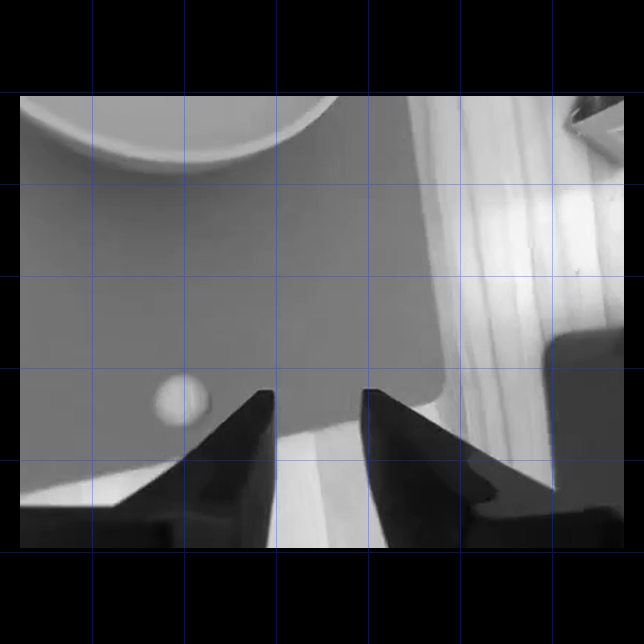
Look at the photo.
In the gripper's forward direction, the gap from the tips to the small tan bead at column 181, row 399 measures 9.6 cm.
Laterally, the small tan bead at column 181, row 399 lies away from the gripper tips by 5.6 cm left.
